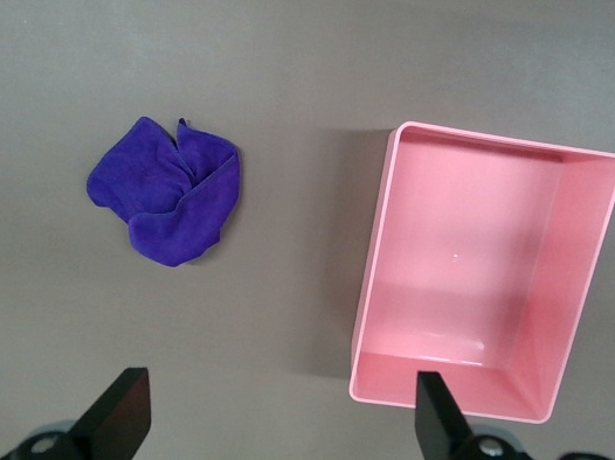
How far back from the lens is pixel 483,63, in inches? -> 20.9 inches
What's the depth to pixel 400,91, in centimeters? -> 54.0 centimeters
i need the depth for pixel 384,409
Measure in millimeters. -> 649 millimeters
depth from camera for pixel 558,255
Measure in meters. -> 0.549 meters
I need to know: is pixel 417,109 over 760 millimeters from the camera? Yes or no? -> no
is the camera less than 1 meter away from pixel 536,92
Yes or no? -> yes
